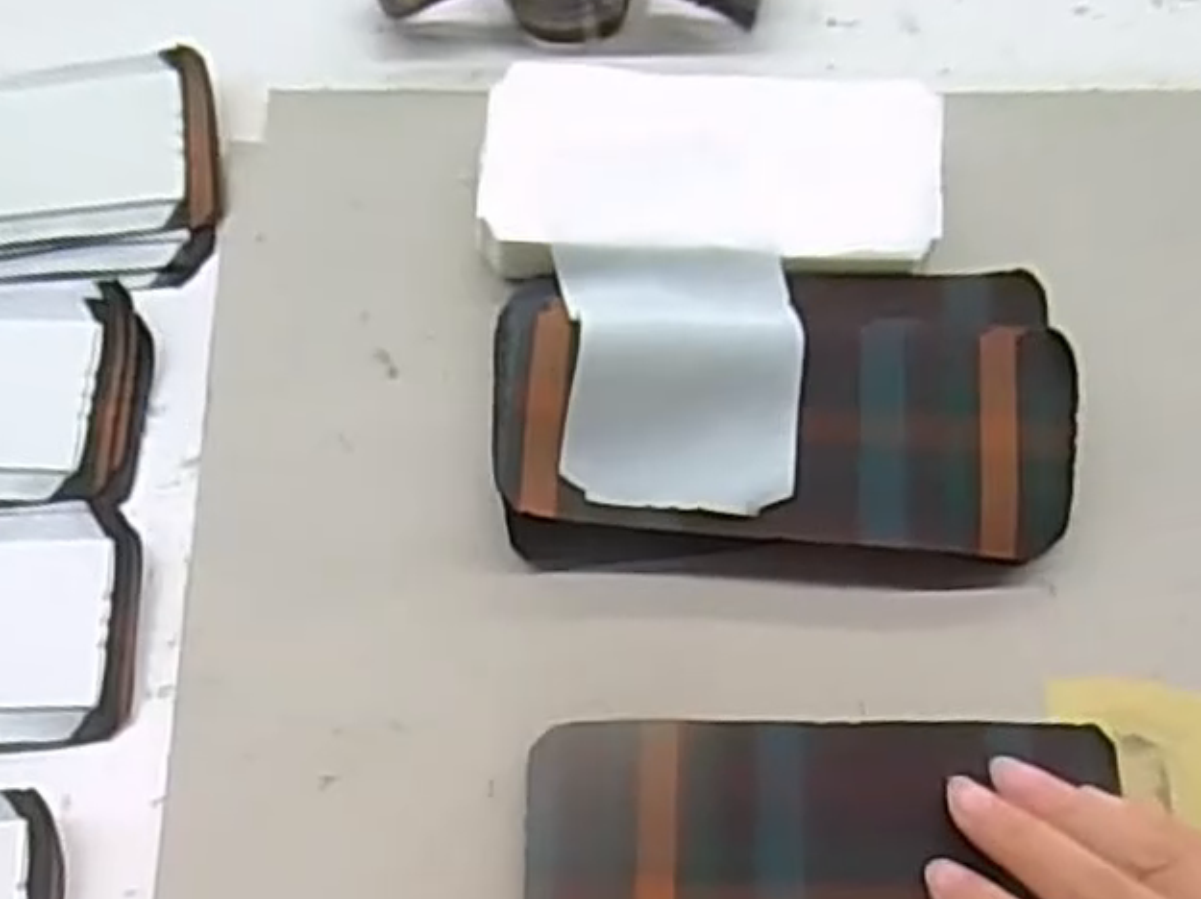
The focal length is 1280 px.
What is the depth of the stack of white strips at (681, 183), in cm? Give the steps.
Opposite edges: (478, 168), (940, 168)
Real size ≈ 15.2 cm
Size in the image = 940 - 478 = 462 px
Distance from the camera = focal length * real size / size in the image = 1280 * 15.2 / 462 = 42.1 cm
